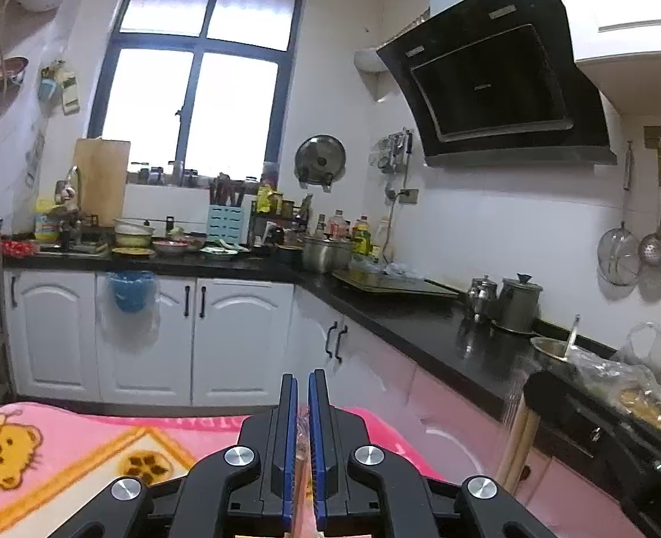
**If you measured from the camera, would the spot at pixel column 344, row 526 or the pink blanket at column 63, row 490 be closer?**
The spot at pixel column 344, row 526.

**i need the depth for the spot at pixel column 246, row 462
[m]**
0.07 metres.

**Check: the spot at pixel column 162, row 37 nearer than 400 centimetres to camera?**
Yes.

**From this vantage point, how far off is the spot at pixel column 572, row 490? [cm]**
37 centimetres.

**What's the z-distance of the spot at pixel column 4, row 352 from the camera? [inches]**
39 inches.

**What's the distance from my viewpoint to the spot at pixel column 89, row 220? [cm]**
151 centimetres.

